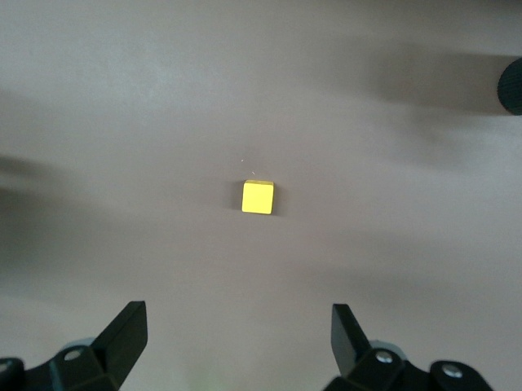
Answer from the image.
[request] Estimate depth: the yellow block at (258,191). Round it.
[reply] 21 in
[request] I'm about to grab the yellow block at (258,191). How wide is it? Round it.
[reply] 2 in
